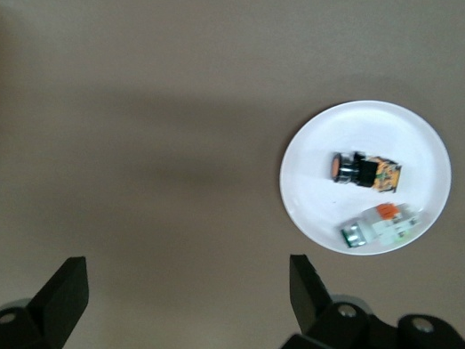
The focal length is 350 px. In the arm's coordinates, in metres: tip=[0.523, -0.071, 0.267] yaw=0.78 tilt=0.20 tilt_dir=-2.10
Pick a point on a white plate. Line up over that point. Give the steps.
White plate: at (378, 128)
Where the gripper would land: (241, 148)
Error right in the picture ~ 0.157 m
Error up in the picture ~ 0.026 m
Picture right, in the arm's axes = (cos(yaw), sin(yaw)) = (cos(0.78), sin(0.78)) = (0.711, 0.703)
Picture up, in the arm's axes = (-sin(yaw), cos(yaw)) = (-0.703, 0.711)
Move = error right * picture right + error up * picture up = 0.157 * (0.711, 0.703) + 0.026 * (-0.703, 0.711) = (0.093, 0.129) m
New position = tip + move = (0.523, -0.071) + (0.093, 0.129) = (0.616, 0.058) m
Distance to move = sqrt(0.093**2 + 0.129**2) = 0.159 m
Lined up before the move (within 0.02 m)? 0.159 >= 0.02, so no
